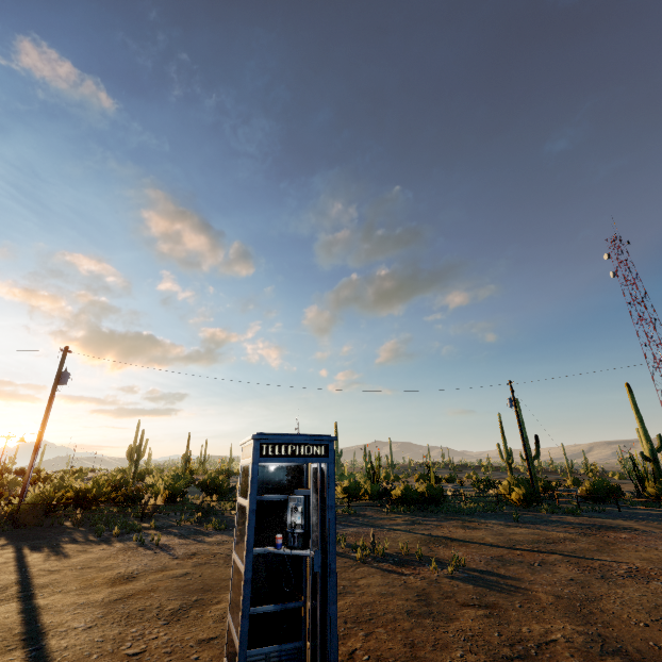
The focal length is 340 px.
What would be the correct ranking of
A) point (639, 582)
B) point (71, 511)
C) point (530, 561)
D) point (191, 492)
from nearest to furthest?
1. point (639, 582)
2. point (530, 561)
3. point (71, 511)
4. point (191, 492)

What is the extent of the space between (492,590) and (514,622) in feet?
5.40

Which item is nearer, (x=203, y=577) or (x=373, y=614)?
(x=373, y=614)

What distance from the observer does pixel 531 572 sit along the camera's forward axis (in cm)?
824

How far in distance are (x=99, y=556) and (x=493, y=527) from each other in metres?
15.0

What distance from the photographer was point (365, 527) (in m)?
14.6

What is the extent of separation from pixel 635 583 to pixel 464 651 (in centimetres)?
564

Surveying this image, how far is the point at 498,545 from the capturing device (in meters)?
11.3

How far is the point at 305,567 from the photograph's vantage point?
437 cm

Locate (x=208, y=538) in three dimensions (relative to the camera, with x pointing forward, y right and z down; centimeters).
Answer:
(1245, -453, 777)

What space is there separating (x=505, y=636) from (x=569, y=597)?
2.67 meters

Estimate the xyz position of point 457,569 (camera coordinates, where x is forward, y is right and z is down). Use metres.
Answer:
(8.37, 3.12, 6.02)

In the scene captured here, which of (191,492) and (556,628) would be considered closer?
(556,628)

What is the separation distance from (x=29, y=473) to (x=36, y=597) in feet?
41.9

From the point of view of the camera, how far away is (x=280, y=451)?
12.7ft

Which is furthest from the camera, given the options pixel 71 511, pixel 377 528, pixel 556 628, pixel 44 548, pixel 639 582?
pixel 71 511

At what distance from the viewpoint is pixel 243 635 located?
10.3 feet

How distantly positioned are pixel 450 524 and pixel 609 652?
12.0m

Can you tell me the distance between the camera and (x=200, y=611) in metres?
6.03

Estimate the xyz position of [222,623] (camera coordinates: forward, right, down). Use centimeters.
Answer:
(553, -177, 486)

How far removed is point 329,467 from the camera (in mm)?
4004

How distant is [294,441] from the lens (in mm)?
3973

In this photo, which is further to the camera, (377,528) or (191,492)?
(191,492)
